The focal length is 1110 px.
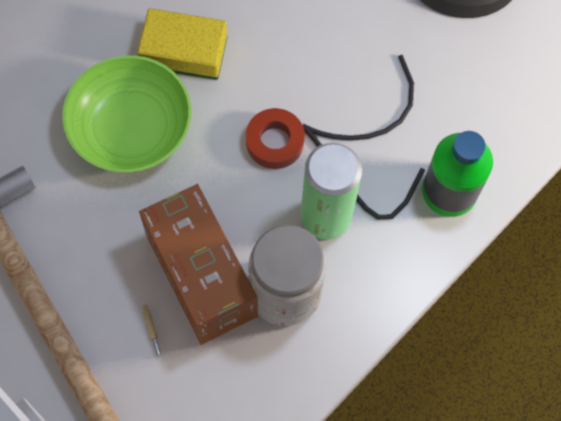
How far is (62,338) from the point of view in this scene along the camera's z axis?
108.1 centimetres

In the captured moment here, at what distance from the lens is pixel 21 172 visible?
113.8 centimetres

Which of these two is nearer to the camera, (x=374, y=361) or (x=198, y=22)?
(x=374, y=361)

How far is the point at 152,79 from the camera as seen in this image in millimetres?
1188

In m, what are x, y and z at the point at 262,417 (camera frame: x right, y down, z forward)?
(-0.017, 0.200, 1.082)

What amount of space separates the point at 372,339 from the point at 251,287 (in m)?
0.15

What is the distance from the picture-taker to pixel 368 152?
1180 mm

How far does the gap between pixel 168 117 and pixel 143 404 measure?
305 mm

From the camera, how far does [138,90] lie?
119.4 centimetres

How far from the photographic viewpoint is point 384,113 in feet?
3.92

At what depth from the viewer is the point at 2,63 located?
121.0 centimetres

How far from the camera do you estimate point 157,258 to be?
1.14 metres

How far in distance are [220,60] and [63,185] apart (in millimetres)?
213

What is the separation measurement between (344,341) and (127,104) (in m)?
0.34

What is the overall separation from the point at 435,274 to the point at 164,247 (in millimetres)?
280

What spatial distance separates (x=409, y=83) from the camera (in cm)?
120.4

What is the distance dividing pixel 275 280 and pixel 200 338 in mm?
117

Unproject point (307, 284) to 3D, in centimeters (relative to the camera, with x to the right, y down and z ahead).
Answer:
(2.4, 6.7, 101.2)

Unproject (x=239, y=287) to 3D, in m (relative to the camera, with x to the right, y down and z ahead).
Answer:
(-0.038, 0.072, 1.048)
